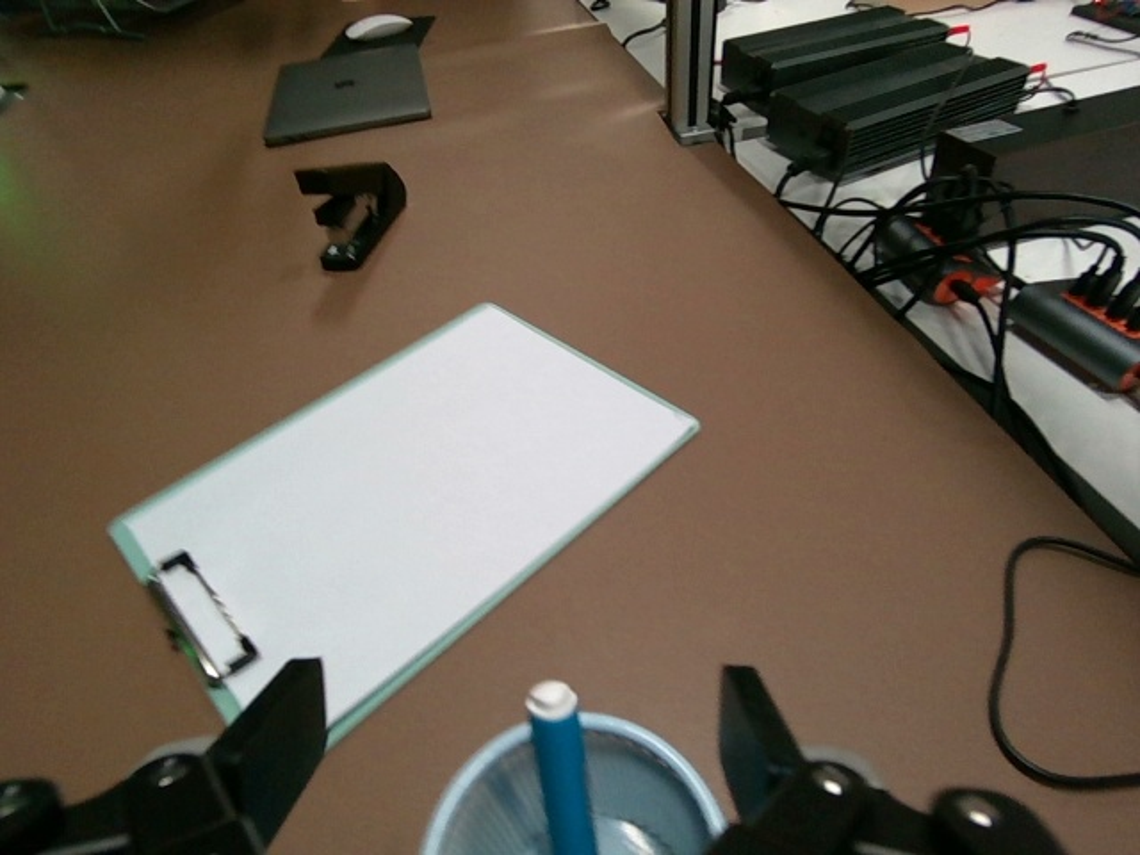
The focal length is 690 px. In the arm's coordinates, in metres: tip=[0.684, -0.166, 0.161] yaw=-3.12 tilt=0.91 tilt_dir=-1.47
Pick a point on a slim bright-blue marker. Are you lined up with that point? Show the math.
Slim bright-blue marker: at (553, 702)
Spot straight below the gripper: (555, 764)
Error right in the picture ≈ 0.000 m
Error up in the picture ≈ 0.013 m
Picture right, in the arm's axes = (cos(yaw), sin(yaw)) = (cos(-3.12), sin(-3.12)) = (-1.000, -0.022)
Picture up, in the arm's axes = (-sin(yaw), cos(yaw)) = (0.022, -1.000)
Move = error right × picture right + error up × picture up = 0.000 × (-1.000, -0.022) + 0.013 × (0.022, -1.000) = (0.000, -0.013) m
Goal = tip + move = (0.684, -0.166) + (0.000, -0.013) = (0.684, -0.179) m
Length of the move = √(0.000² + (-0.013)²) = 0.013 m
Lined up (within 0.02 m)? 0.013 < 0.02, so yes
